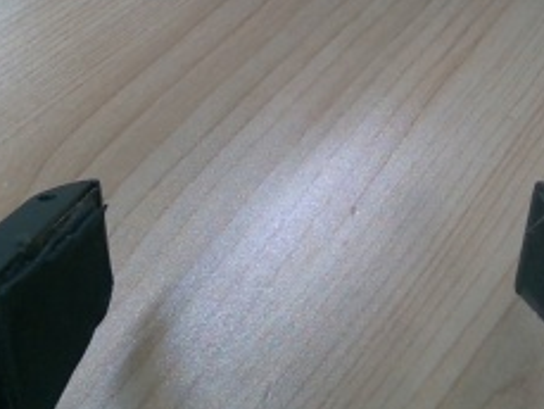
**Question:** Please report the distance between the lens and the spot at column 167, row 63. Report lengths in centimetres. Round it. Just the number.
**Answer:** 16

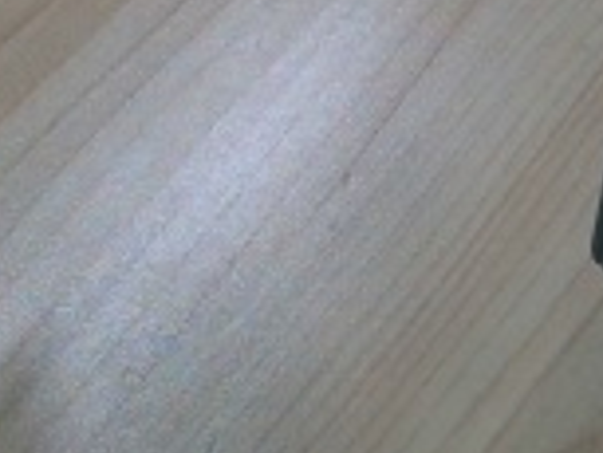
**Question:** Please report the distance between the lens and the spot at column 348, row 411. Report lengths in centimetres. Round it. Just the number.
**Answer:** 14

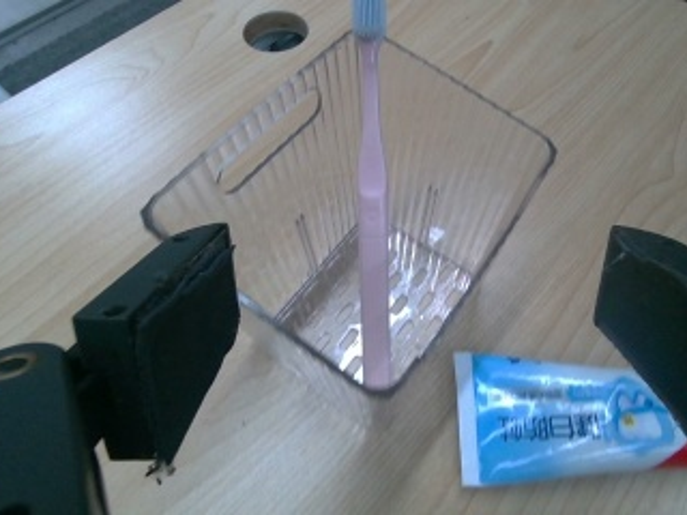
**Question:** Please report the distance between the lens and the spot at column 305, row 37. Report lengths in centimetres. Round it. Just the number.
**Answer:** 35

